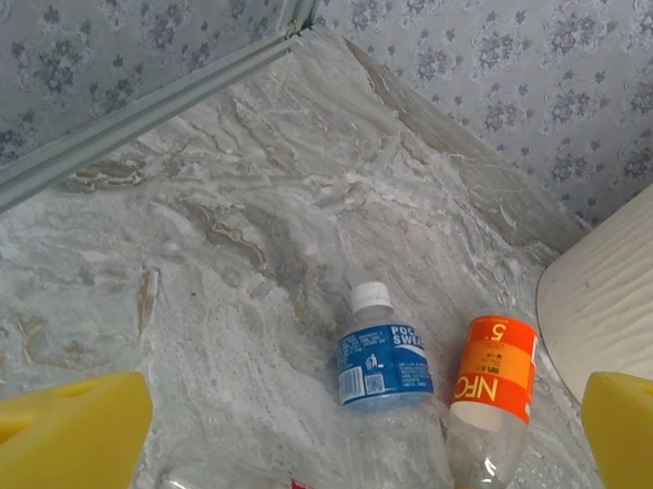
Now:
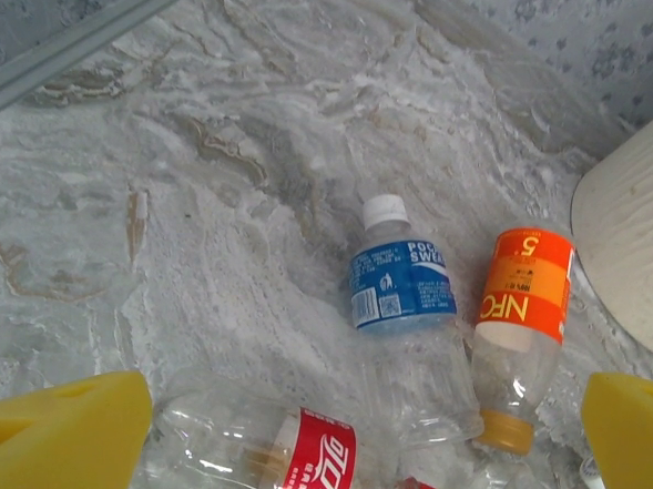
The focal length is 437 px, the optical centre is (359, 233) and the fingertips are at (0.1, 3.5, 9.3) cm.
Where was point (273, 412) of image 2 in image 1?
[264, 484]
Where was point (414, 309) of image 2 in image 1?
[396, 388]
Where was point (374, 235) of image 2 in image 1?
[361, 318]
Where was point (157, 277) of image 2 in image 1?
[162, 350]
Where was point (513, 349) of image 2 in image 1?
[485, 429]
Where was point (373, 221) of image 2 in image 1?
[360, 305]
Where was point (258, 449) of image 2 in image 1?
out of view
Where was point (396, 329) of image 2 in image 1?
[379, 406]
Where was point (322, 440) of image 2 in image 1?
out of view
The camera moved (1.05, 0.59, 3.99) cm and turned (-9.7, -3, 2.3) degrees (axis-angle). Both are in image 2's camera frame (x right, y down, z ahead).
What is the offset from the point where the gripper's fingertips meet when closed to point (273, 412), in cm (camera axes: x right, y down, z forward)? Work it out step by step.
Same point in image 1: (264, 484)
Lens distortion: small
Corrected for the turn = (264, 484) rotated by (9.7, 3, -2.3) degrees = (302, 395)
Shift in x = 302 - 273 = 29 px
Pixels from centre = 302 - 359 = -57 px
Depth = (focal length * move right - pixels from centre * move ahead) / shift = (437 * 1.05 - (-57) * 3.99) / 29 = (458.85 - (-227.43)) / 29 = 686.28 / 29 = 23.7 cm
Right of the camera = (x - centre x) * depth / focal length = (273 - 359) * 23.7 / 437 = -4.7 cm
Down from the camera = (y - centre y) * depth / focal length = (412 - 233) * 23.7 / 437 = 9.7 cm
Offset = (right, down, depth) - fingertips = (-4.7, 9.7, 23.7) - (0.1, 3.5, 9.3) = (-4.8, 6.2, 14.4) cm
Is that point where the fingertips would close? no
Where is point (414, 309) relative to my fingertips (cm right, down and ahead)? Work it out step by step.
Same point in image 1: (396, 388)
Lens distortion: small
Corrected for the turn = (396, 388) rotated by (9.7, 3, -2.3) degrees = (422, 307)
Shift in x = 422 - 414 = 8 px, too small to triangulate
Depth ≈ 25.6 cm
Right of the camera = (x - centre x) * depth / focal length = (414 - 359) * 25.6 / 437 = 3.2 cm
Down from the camera = (y - centre y) * depth / focal length = (309 - 233) * 25.6 / 437 = 4.5 cm
Offset = (right, down, depth) - fingertips = (3.2, 4.5, 25.6) - (0.1, 3.5, 9.3) = (3.1, 1.0, 16.3) cm
Is that point where the fingertips would close? no
